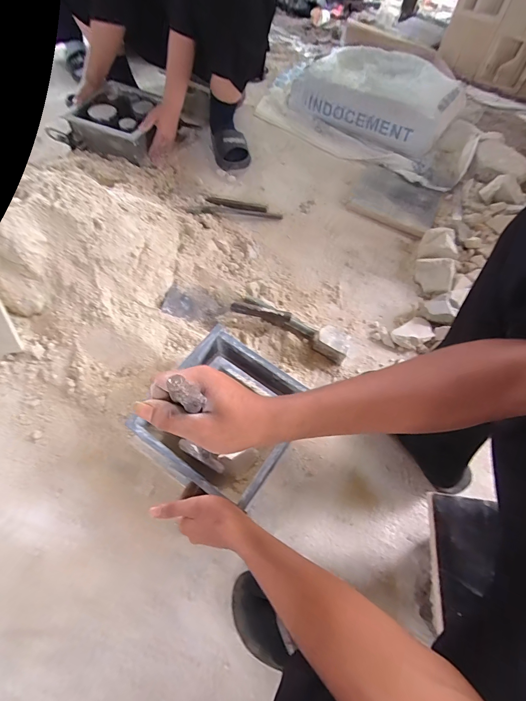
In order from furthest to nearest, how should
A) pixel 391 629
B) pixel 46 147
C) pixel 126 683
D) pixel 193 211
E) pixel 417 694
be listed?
1. pixel 46 147
2. pixel 193 211
3. pixel 126 683
4. pixel 391 629
5. pixel 417 694

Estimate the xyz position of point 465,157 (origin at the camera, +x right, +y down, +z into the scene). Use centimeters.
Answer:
(66.0, -62.9, 108.7)

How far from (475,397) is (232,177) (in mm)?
920

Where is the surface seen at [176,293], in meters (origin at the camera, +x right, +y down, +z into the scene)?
(-0.194, -0.128, 0.753)

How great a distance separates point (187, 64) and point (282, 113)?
0.428 m

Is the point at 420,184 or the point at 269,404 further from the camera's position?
the point at 420,184

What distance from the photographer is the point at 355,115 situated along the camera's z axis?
43.94 inches

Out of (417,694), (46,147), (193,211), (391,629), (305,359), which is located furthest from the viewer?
(46,147)

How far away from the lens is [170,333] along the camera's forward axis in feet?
2.312

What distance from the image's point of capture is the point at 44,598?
0.504 meters

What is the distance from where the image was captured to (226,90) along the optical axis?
2.901 ft

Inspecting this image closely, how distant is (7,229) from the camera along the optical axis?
571 mm

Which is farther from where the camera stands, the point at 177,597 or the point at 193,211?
the point at 193,211

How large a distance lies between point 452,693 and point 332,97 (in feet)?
4.534

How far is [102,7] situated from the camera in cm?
93.8

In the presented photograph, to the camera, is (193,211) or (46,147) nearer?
(193,211)

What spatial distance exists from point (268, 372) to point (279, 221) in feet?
1.735

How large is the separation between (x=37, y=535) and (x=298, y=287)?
70.6cm

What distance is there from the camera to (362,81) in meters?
1.174

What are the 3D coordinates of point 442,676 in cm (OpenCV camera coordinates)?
(12.3, 22.3, 22.8)

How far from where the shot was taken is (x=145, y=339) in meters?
0.681

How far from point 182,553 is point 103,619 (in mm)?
135

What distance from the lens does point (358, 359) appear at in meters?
0.750
